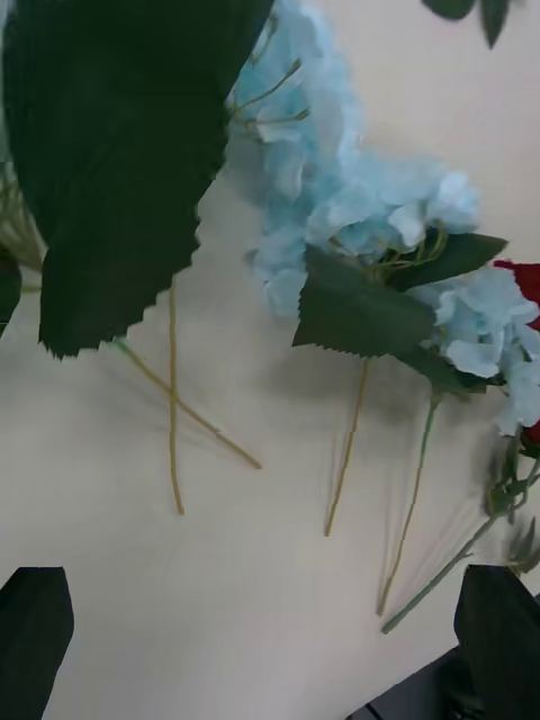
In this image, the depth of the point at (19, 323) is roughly 9 in.
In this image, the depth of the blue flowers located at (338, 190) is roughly 10 in.
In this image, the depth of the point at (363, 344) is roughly 9 in.
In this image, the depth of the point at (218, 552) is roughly 12 in.
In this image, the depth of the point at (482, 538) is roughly 19 in.
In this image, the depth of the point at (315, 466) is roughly 13 in.
